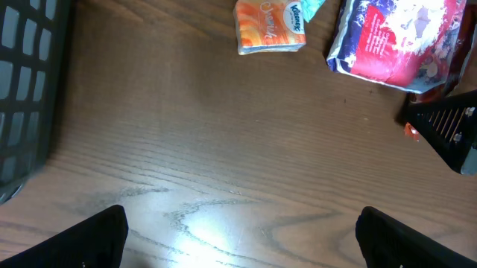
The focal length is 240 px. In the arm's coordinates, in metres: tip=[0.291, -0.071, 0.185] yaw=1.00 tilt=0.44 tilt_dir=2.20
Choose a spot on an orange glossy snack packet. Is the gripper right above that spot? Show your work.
Orange glossy snack packet: pixel (269, 18)
Spot straight below the gripper: (211, 154)
Gap right in the image: about 0.059 m
Gap up in the image: about 0.148 m
Image right, in the arm's axes = (cos(yaw), sin(yaw)) = (cos(1.00), sin(1.00)) = (0.540, 0.841)
Image up, in the arm's axes = (-sin(yaw), cos(yaw)) = (-0.841, 0.540)
Move = gap right * image right + gap up * image up = 0.059 * (0.540, 0.841) + 0.148 * (-0.841, 0.540) = (-0.093, 0.130) m
Goal = tip + move = (0.291, -0.071) + (-0.093, 0.130) = (0.198, 0.059) m
Length of the move = sqrt((-0.093)^2 + 0.130^2) = 0.160 m
Lined up (within 0.02 m)? 0.160 >= 0.02, so no
